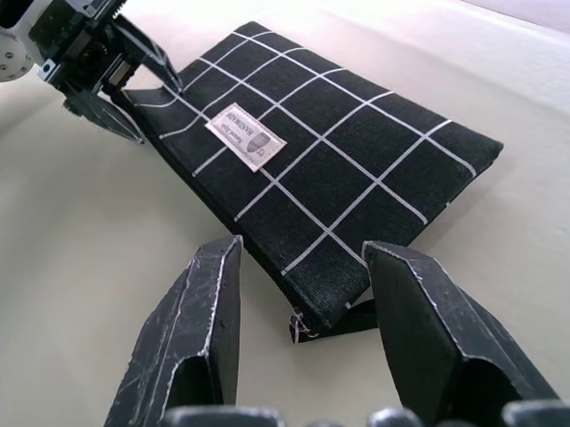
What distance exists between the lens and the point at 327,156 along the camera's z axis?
0.217 m

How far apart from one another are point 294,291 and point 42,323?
170mm

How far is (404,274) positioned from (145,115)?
0.751 ft

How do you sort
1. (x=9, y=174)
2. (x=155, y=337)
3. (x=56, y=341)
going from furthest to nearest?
(x=9, y=174), (x=56, y=341), (x=155, y=337)

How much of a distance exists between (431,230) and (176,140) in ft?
0.535

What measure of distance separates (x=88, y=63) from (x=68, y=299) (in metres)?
0.153

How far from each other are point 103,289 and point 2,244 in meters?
0.109

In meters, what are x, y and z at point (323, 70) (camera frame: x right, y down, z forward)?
(0.026, -0.097, 0.255)

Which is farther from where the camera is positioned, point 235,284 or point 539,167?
point 539,167

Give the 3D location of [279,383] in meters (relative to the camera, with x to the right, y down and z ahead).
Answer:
(-0.003, 0.082, 0.184)

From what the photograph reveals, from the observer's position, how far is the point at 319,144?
22.2 centimetres

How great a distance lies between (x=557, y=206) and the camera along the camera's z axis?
194 millimetres

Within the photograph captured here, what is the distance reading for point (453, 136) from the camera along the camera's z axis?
0.675ft

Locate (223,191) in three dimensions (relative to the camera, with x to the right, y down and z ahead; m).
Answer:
(-0.035, -0.012, 0.219)

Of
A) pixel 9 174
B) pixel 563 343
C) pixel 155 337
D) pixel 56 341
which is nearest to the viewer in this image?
pixel 155 337

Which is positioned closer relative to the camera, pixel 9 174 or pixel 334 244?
pixel 334 244

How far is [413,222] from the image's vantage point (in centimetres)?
18.5

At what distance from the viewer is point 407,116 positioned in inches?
8.66

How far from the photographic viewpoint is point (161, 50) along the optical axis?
243mm

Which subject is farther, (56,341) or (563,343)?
(56,341)

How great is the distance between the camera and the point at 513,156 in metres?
0.211

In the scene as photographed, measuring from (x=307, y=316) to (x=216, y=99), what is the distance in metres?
0.160

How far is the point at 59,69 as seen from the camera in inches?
8.96
